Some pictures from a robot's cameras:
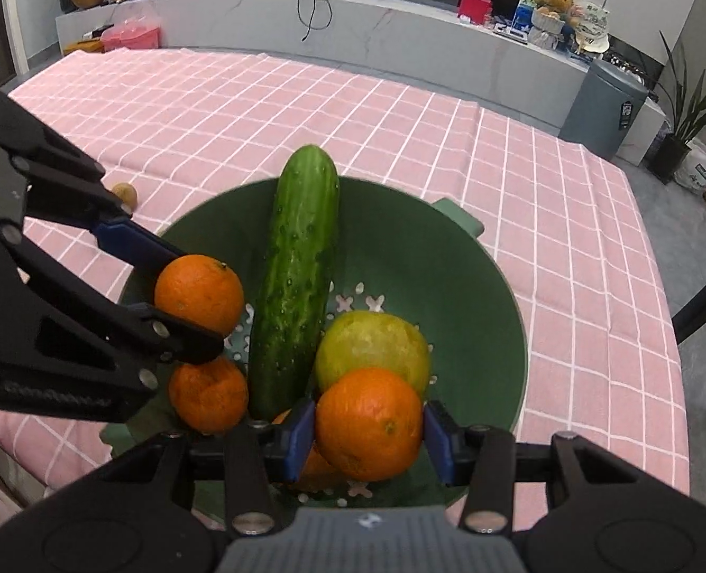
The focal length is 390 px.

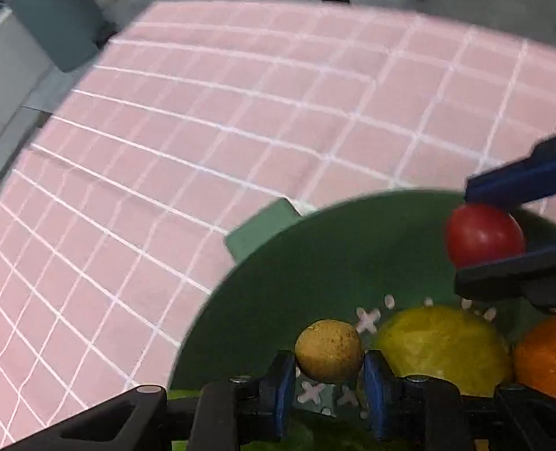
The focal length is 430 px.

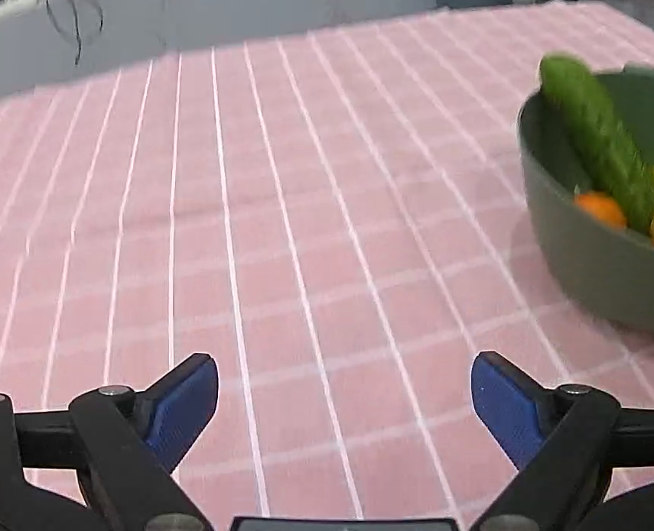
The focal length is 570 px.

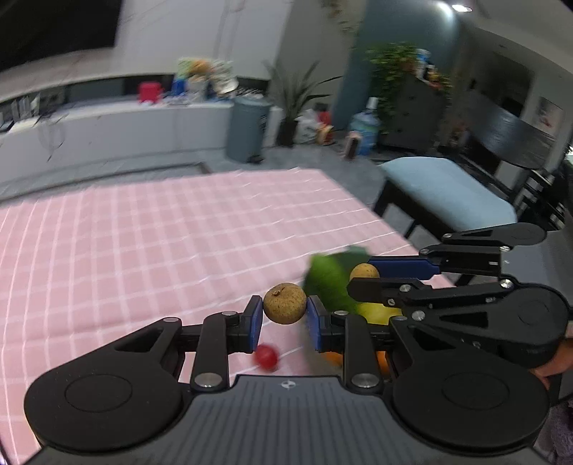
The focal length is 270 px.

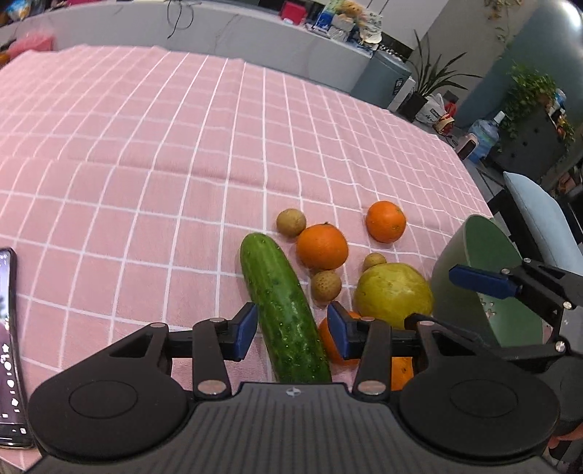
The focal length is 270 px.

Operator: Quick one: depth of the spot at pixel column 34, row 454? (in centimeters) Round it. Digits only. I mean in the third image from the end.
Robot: 9
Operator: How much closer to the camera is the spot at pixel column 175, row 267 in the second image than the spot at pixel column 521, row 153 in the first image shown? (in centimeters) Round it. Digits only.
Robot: 18
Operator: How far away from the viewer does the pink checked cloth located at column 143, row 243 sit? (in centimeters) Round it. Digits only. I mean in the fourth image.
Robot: 38
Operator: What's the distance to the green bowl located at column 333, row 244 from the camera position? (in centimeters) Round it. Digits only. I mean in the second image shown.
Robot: 17
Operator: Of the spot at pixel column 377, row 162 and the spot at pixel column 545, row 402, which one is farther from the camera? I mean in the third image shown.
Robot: spot at pixel column 377, row 162
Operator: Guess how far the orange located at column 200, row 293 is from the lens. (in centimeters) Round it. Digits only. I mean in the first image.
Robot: 16
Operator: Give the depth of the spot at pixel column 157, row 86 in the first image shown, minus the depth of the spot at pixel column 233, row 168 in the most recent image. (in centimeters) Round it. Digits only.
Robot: 20
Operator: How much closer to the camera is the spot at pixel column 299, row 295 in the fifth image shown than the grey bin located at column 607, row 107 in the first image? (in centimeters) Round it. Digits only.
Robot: 92
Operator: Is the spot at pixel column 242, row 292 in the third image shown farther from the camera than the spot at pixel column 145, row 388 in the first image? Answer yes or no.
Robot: yes
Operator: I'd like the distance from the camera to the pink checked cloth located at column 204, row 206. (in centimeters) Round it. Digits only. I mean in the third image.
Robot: 40
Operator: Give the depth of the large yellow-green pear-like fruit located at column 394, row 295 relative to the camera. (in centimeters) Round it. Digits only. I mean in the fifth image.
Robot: 20
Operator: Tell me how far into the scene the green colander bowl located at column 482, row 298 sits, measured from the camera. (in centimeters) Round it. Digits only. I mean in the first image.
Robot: 20
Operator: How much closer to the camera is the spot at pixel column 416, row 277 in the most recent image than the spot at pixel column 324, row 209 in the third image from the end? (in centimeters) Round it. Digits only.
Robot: 17
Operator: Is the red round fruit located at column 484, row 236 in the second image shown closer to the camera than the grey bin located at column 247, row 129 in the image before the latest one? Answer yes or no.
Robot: yes
